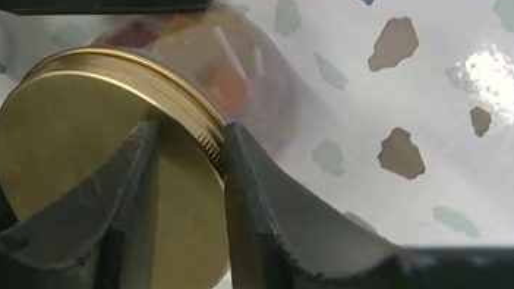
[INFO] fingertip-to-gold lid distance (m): 0.03
